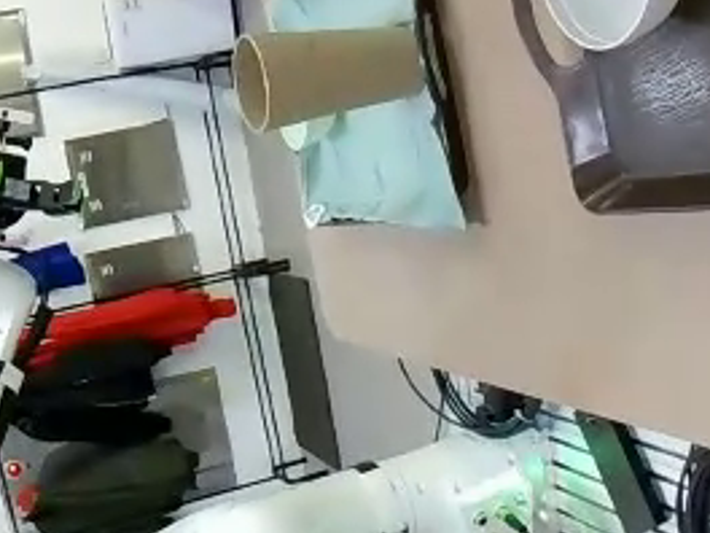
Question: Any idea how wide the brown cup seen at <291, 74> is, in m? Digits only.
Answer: 0.070

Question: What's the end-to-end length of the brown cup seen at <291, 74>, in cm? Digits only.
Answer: 16.4

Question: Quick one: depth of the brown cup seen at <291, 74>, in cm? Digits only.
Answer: 79.3

